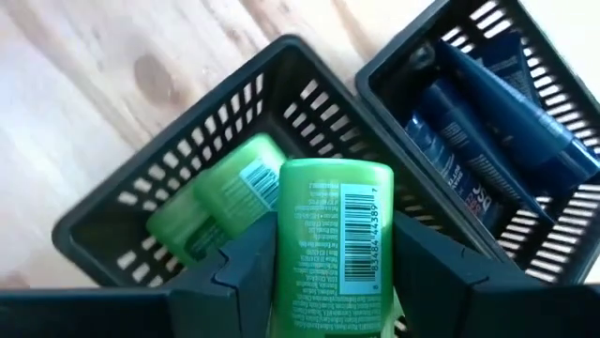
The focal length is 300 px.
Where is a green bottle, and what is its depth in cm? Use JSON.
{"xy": [334, 289], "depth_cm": 7.9}
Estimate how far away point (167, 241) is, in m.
0.127
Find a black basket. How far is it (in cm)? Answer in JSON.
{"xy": [553, 252], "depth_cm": 17.0}
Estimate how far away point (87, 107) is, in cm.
15.0
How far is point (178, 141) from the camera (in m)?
0.113
